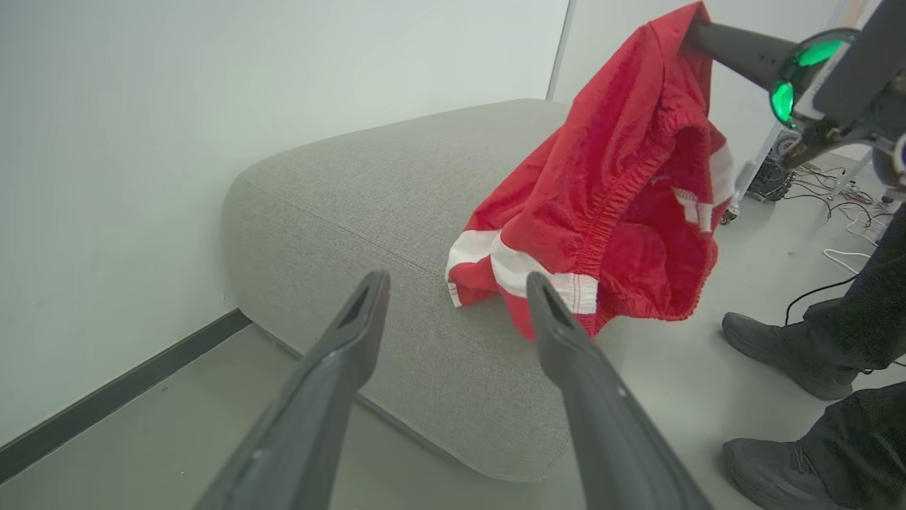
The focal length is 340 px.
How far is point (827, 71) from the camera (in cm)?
15.5
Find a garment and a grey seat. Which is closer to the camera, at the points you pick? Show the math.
Garment: at (599, 217), depth ≈ 24.0 cm
Grey seat: at (350, 206), depth ≈ 39.6 cm
Compare the depths: 24.0 < 39.6
Closer to the camera: garment
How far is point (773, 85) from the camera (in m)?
0.19
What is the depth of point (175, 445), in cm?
45.4
